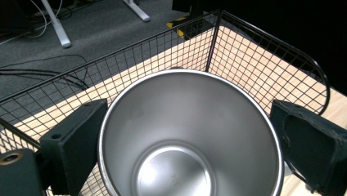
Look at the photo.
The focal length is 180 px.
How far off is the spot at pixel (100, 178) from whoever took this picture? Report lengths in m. Approximately 0.278 metres.
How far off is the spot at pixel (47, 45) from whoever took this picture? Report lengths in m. Approximately 1.614 metres.
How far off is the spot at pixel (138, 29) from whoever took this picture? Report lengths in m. Approximately 1.826 metres.
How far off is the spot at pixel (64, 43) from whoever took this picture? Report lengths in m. Approximately 1.564 metres.
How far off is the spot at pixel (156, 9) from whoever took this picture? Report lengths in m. Approximately 2.085 metres.
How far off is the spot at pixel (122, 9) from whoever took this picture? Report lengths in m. Approximately 2.067 metres.
